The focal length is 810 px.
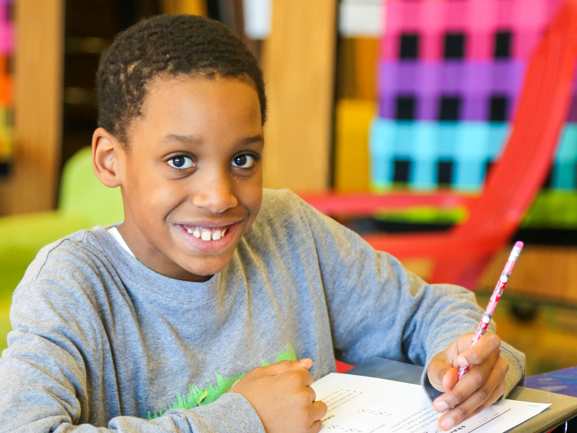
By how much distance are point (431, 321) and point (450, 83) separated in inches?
59.7

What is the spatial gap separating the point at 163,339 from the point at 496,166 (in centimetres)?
137

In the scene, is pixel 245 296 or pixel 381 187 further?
pixel 381 187

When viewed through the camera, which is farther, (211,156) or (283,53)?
(283,53)

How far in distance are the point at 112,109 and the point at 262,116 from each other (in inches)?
5.9

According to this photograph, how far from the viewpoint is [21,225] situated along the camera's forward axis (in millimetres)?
2285

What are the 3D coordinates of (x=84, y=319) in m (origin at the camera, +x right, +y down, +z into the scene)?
(-0.18, 0.09, 0.71)

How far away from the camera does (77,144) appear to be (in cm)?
357

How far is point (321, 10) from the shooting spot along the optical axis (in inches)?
98.9

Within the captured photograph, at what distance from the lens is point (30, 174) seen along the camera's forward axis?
3.50 m

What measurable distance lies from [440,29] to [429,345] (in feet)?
5.31

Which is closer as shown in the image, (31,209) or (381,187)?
(381,187)

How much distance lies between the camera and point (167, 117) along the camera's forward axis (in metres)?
0.74

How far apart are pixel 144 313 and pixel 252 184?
0.55 ft

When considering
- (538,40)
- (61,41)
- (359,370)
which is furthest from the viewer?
(61,41)

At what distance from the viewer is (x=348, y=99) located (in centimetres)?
274

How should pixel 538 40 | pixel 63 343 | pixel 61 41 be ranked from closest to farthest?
pixel 63 343 < pixel 538 40 < pixel 61 41

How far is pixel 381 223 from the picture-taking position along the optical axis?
99.1 inches

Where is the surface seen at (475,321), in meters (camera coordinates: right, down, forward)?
(0.21, 0.12, 0.92)

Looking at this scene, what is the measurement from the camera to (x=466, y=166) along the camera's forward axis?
7.70 ft

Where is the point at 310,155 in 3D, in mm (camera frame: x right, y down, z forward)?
(70, -193, 2576)

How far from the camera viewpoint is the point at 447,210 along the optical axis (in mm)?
2400

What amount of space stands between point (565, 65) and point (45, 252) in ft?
5.01
